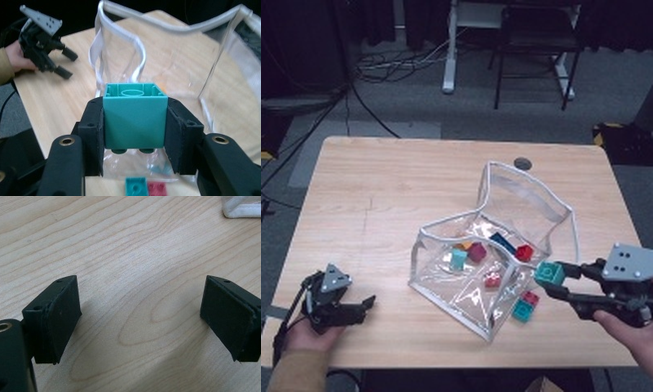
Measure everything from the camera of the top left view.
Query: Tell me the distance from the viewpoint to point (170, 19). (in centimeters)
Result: roughly 68.1 cm
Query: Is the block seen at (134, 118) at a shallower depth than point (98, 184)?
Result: yes
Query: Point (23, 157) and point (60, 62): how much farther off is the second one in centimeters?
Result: roughly 10.7 cm
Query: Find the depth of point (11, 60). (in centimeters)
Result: roughly 37.9 cm
